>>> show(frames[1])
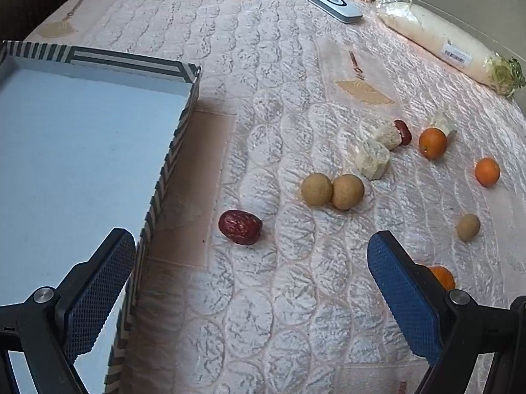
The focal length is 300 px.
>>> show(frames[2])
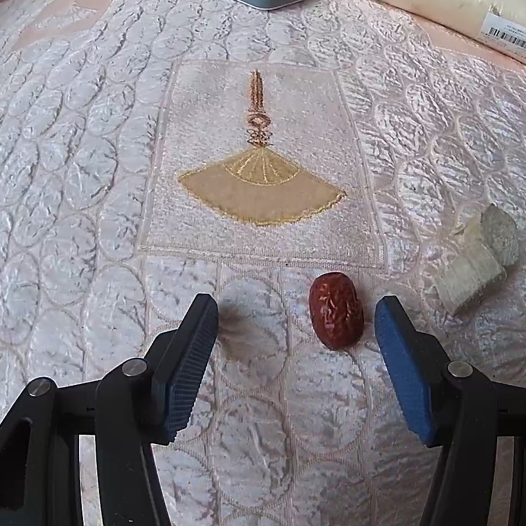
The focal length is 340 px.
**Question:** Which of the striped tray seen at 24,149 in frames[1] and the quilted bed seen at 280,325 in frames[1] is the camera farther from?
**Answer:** the striped tray

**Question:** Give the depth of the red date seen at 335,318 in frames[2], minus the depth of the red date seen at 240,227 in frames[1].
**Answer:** -7.1 cm

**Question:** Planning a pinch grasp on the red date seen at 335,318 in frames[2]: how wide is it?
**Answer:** roughly 1.9 cm

